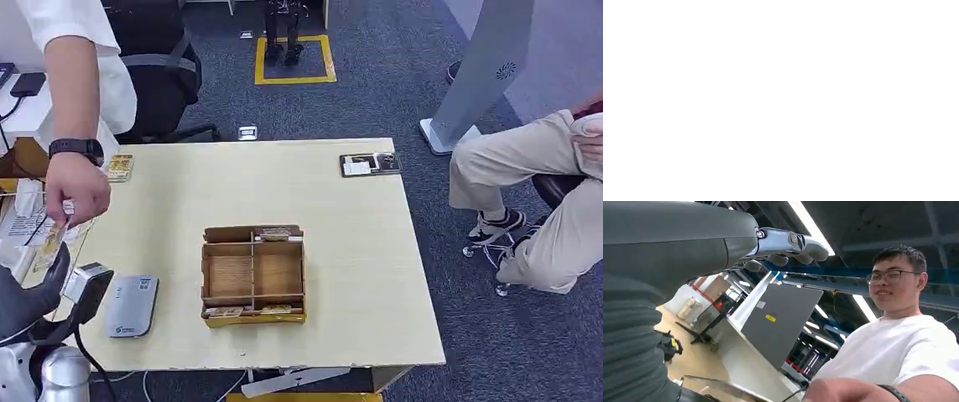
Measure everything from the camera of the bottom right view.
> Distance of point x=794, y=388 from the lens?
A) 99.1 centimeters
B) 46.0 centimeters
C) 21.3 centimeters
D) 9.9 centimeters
B)
